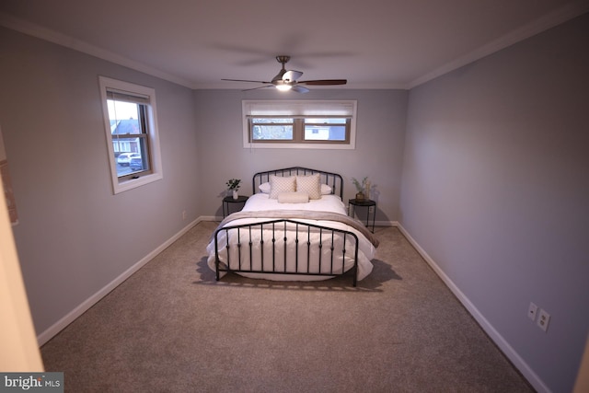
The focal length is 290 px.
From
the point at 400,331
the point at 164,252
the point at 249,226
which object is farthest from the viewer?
the point at 164,252

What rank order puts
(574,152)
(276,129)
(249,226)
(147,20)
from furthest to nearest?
(276,129)
(249,226)
(147,20)
(574,152)

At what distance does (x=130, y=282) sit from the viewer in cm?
321

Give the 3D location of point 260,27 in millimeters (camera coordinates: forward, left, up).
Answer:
(2109, 242, 1218)

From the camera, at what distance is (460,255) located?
2.96 meters

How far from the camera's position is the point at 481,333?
2447 mm

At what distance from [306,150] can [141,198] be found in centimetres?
266

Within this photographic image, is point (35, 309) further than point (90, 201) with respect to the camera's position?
No

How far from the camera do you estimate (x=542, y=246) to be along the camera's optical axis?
1.92 metres

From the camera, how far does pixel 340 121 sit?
491 cm

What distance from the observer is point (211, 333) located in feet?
7.95

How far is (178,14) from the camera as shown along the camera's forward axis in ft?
6.22

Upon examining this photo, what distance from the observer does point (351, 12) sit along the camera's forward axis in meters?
1.84

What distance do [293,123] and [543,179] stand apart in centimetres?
367

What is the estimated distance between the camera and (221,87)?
4.82 m

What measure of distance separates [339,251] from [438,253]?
1.28m

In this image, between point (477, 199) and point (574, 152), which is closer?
point (574, 152)

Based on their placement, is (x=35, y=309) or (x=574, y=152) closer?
(x=574, y=152)

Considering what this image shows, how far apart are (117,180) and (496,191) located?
11.8 ft

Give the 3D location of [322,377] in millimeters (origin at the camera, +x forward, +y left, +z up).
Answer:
(2010, -192, -1242)

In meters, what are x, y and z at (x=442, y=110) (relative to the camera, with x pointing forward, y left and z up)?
(3.46, -1.74, 1.01)

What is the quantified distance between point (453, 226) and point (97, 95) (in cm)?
381

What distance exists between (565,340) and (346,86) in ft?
13.2
